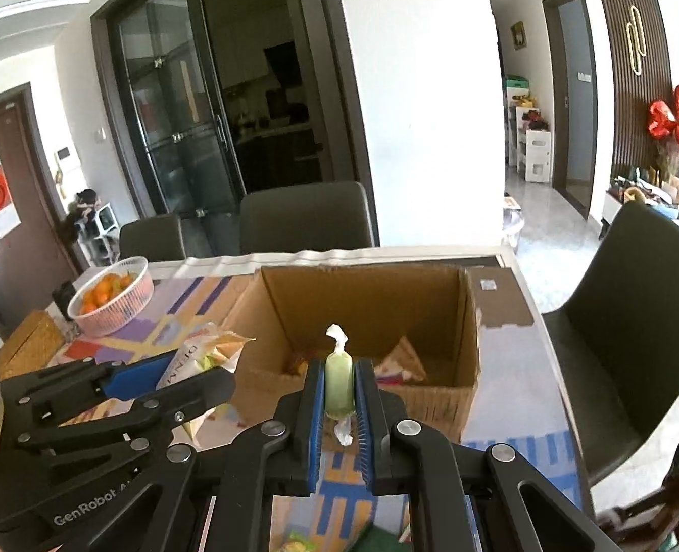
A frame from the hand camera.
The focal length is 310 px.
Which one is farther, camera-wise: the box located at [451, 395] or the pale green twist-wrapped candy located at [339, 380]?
the box

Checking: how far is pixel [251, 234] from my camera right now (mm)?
roughly 839 millimetres

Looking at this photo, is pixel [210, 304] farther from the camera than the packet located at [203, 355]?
yes

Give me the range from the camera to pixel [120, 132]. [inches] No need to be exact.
roughly 58 inches

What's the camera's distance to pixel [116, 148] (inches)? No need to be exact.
roughly 59 inches

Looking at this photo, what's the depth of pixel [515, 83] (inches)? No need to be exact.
roughly 110 inches

